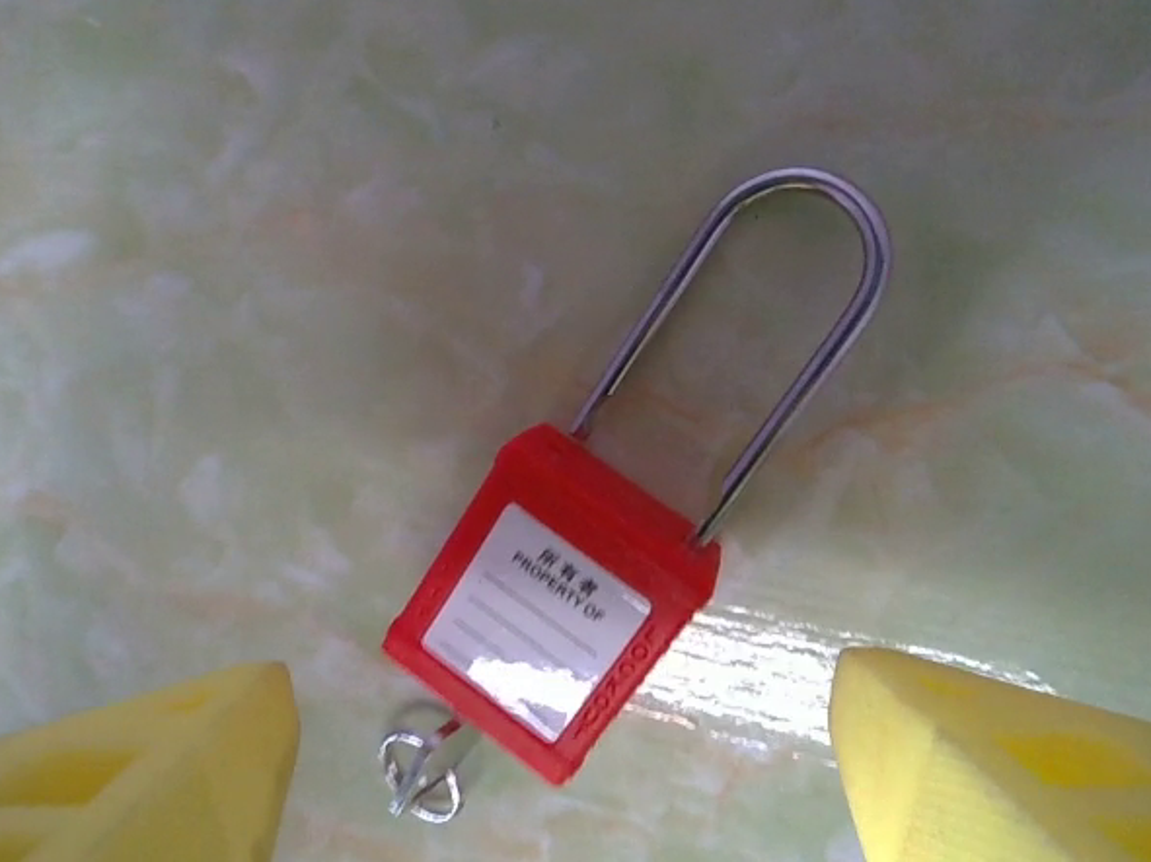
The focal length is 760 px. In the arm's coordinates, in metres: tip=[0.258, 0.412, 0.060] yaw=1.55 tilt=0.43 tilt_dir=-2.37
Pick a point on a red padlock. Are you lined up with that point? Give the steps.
Red padlock: at (544, 629)
Going straight down, the gripper lands at: (613, 610)
Error right in the picture: about -0.011 m
Error up in the picture: about -0.004 m
Picture right, in the arm's axes = (cos(yaw), sin(yaw)) = (cos(1.55), sin(1.55)) = (0.021, 1.000)
Picture up, in the arm's axes = (-sin(yaw), cos(yaw)) = (-1.000, 0.021)
Move = error right * picture right + error up * picture up = -0.011 * (0.021, 1.000) + (-0.004) * (-1.000, 0.021) = (0.004, -0.011) m
New position = tip + move = (0.258, 0.412) + (0.004, -0.011) = (0.262, 0.401) m
Length of the move = sqrt(0.004^2 + (-0.011)^2) = 0.012 m
Lined up (within 0.02 m)? 0.012 < 0.02, so yes
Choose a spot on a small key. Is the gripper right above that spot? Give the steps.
Small key: at (423, 769)
Going straight down, the gripper lands at: (613, 610)
Error right in the picture: about -0.045 m
Error up in the picture: about -0.047 m
Picture right, in the arm's axes = (cos(yaw), sin(yaw)) = (cos(1.55), sin(1.55)) = (0.021, 1.000)
Picture up, in the arm's axes = (-sin(yaw), cos(yaw)) = (-1.000, 0.021)
Move = error right * picture right + error up * picture up = -0.045 * (0.021, 1.000) + (-0.047) * (-1.000, 0.021) = (0.046, -0.046) m
New position = tip + move = (0.258, 0.412) + (0.046, -0.046) = (0.304, 0.366) m
Length of the move = sqrt(0.046^2 + (-0.046)^2) = 0.065 m
Lined up (within 0.02 m)? 0.065 >= 0.02, so no
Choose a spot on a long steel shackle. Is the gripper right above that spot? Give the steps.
Long steel shackle: at (758, 318)
Going straight down, the gripper lands at: (613, 610)
Error right in the picture: about 0.020 m
Error up in the picture: about 0.044 m
Picture right, in the arm's axes = (cos(yaw), sin(yaw)) = (cos(1.55), sin(1.55)) = (0.021, 1.000)
Picture up, in the arm's axes = (-sin(yaw), cos(yaw)) = (-1.000, 0.021)
Move = error right * picture right + error up * picture up = 0.020 * (0.021, 1.000) + 0.044 * (-1.000, 0.021) = (-0.044, 0.021) m
New position = tip + move = (0.258, 0.412) + (-0.044, 0.021) = (0.214, 0.433) m
Length of the move = sqrt((-0.044)^2 + 0.021^2) = 0.049 m
Lined up (within 0.02 m)? 0.049 >= 0.02, so no
